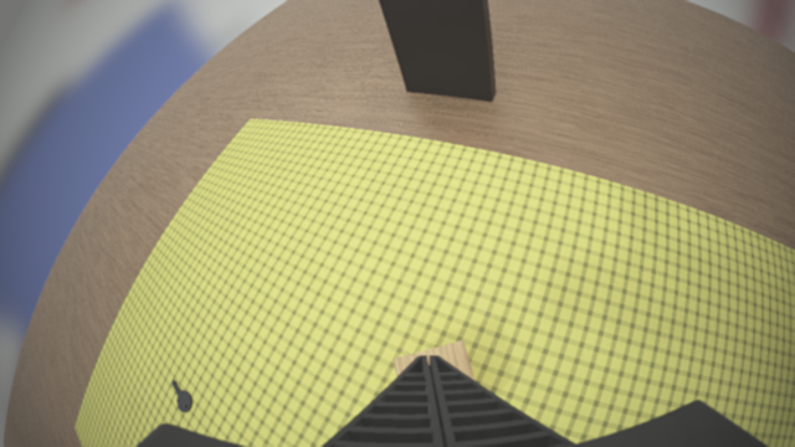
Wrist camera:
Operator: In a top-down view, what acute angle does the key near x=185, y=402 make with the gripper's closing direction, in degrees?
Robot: about 17 deg
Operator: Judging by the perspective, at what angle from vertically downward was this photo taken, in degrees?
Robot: about 35 deg
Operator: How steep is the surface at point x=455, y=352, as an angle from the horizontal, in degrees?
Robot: about 0 deg
